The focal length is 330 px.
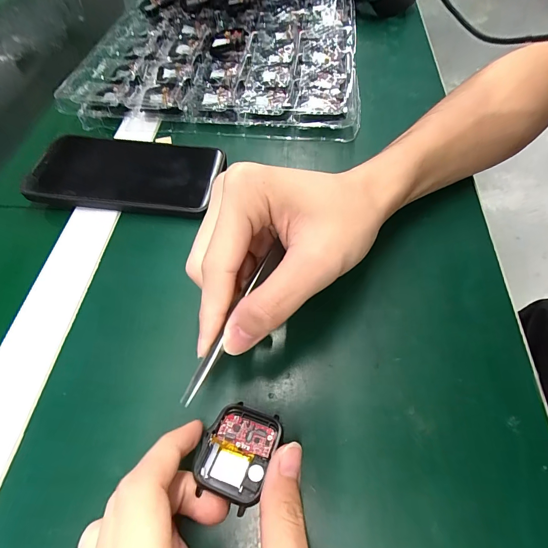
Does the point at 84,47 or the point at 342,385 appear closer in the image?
the point at 342,385

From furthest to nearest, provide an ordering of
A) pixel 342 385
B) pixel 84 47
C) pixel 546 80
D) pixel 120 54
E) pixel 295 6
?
1. pixel 84 47
2. pixel 295 6
3. pixel 120 54
4. pixel 546 80
5. pixel 342 385

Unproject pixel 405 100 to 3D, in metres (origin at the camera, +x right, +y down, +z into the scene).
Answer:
(0.142, -0.187, 0.354)

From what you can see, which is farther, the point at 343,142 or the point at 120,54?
the point at 120,54

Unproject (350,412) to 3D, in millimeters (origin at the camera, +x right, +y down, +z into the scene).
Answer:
(46, 82, 195)

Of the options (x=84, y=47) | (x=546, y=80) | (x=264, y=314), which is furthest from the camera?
(x=84, y=47)

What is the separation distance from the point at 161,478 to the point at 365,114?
352 mm

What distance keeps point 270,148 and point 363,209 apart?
17.4 centimetres

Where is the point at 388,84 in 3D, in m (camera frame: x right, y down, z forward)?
(0.129, -0.213, 0.369)

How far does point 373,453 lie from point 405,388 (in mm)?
42

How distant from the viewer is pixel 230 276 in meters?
0.17

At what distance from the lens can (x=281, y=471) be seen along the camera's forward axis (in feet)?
0.51

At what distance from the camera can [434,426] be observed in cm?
18.5

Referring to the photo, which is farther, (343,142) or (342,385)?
(343,142)

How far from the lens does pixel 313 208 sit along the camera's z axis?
0.567 feet

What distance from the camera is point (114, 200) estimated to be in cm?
26.7

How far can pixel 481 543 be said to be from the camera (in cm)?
15.5

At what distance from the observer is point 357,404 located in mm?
197

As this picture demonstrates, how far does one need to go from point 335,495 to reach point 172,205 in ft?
0.74

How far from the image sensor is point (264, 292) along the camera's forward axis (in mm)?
158

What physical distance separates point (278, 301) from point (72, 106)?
1.018ft

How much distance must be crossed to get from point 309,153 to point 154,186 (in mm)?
146

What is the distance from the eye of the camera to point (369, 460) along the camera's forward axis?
0.18 m
